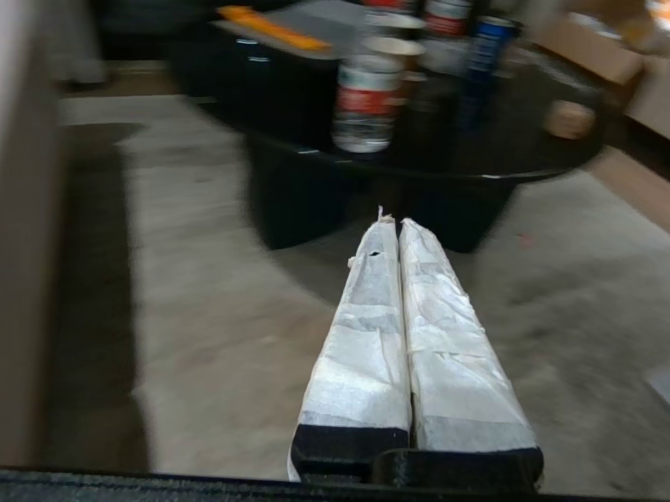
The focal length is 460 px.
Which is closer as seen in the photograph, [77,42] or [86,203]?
[86,203]

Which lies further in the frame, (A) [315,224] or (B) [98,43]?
(B) [98,43]

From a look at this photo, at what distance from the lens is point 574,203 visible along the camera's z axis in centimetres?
142.4

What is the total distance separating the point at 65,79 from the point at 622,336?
6.305 feet

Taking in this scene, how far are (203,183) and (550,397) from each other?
1.031 meters

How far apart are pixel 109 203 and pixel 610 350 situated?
1270 mm

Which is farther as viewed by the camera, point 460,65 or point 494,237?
point 494,237

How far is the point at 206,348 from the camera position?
891 mm

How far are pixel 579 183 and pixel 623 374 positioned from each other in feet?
2.587

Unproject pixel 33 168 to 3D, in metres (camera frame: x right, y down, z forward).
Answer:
(-0.531, -0.145, 0.815)

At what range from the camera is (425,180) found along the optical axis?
62.7 centimetres

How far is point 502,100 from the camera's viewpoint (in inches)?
34.07

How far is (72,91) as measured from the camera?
1.622m

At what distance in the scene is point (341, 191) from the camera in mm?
1102

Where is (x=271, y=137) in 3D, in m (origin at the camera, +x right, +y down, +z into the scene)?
(-0.089, -0.161, 0.651)

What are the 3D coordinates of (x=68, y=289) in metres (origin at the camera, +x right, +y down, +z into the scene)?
(-0.561, 0.082, 0.969)

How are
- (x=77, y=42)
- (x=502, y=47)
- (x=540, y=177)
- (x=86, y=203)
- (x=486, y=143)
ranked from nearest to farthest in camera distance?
(x=540, y=177), (x=486, y=143), (x=502, y=47), (x=86, y=203), (x=77, y=42)

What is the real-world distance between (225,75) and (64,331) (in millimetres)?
579

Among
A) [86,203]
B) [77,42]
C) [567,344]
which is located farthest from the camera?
[77,42]

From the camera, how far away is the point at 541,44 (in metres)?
2.093

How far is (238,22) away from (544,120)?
68.6cm

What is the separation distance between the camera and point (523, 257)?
1.193 metres

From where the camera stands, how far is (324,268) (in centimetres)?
108.8
